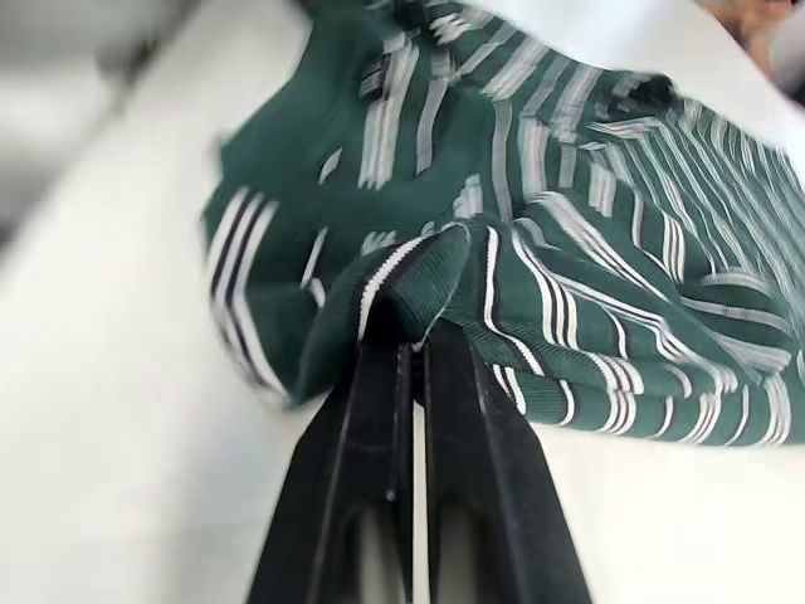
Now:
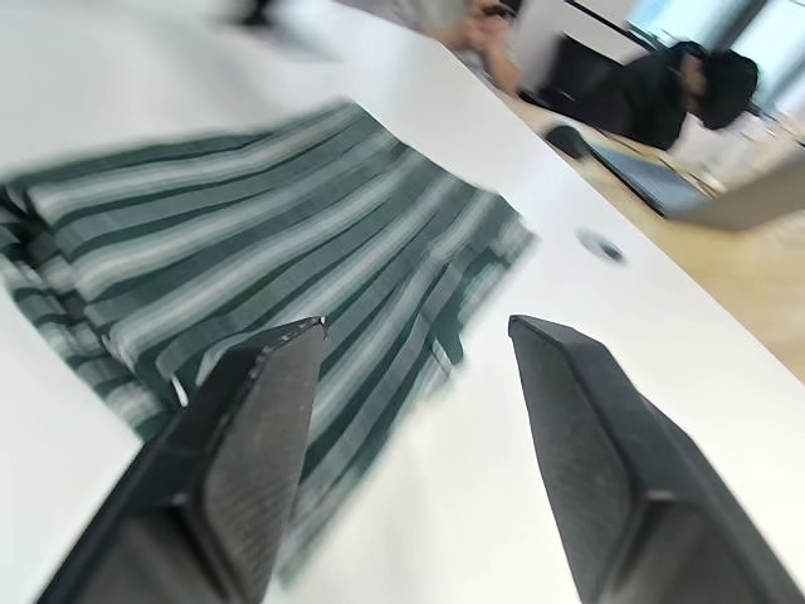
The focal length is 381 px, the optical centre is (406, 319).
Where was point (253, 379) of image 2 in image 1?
on the gripper
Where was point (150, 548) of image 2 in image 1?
on the gripper
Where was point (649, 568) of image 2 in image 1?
on the gripper
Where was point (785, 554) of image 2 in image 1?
out of view
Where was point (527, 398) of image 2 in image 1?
on the gripper
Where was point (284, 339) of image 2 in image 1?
on the gripper
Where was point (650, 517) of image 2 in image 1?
on the gripper
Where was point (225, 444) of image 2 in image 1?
on the gripper
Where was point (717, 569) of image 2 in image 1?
on the gripper
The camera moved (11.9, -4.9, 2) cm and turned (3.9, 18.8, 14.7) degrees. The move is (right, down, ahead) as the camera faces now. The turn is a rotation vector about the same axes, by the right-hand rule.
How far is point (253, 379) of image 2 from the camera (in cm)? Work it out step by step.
In image 1: it moves with the camera, so can't triangulate
Estimated depth ≈ 6.4 cm
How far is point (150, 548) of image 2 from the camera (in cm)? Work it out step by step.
In image 1: it moves with the camera, so can't triangulate
Estimated depth ≈ 5.0 cm
